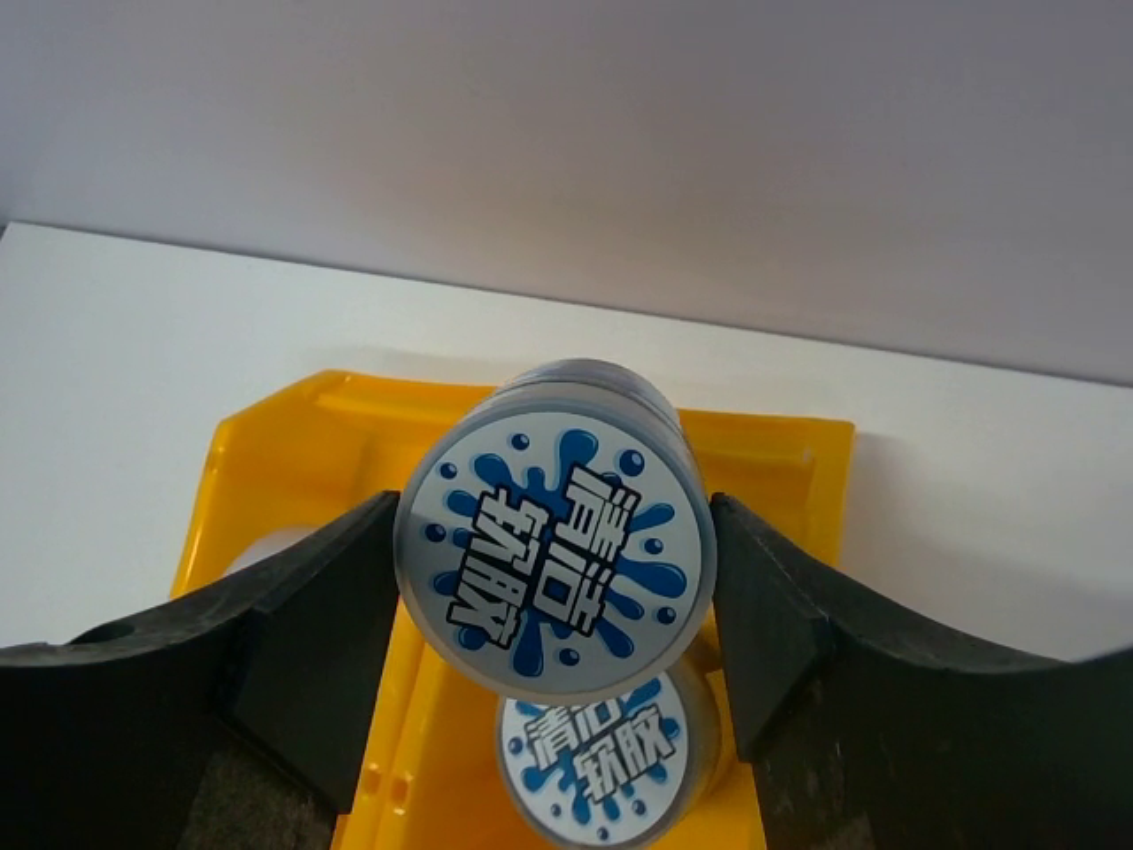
Operator: What distance is the held roll at (553,539) from the camera at?
A. 0.243 m B. 0.837 m C. 0.131 m D. 0.451 m
Robot: C.
Operator: will need to grip the held roll at (553,539), how wide is it
A. 0.120 m B. 0.061 m
Robot: B.
